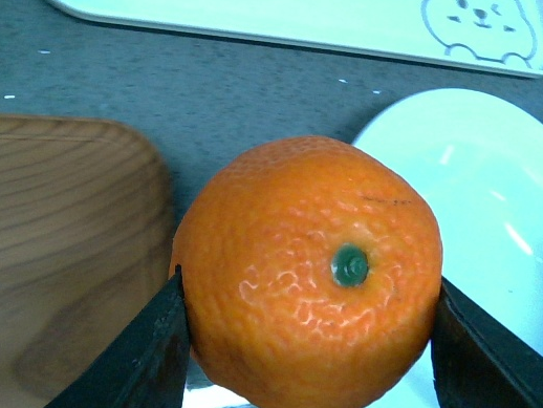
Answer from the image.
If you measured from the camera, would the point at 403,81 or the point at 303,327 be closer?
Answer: The point at 303,327.
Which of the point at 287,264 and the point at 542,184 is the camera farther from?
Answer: The point at 542,184.
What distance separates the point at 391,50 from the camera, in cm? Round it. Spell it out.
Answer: Twenty-eight centimetres.
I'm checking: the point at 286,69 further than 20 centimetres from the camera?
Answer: Yes.
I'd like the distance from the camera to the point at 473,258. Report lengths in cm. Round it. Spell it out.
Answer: Twenty-six centimetres.
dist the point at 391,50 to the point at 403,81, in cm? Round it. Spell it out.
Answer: Two centimetres.
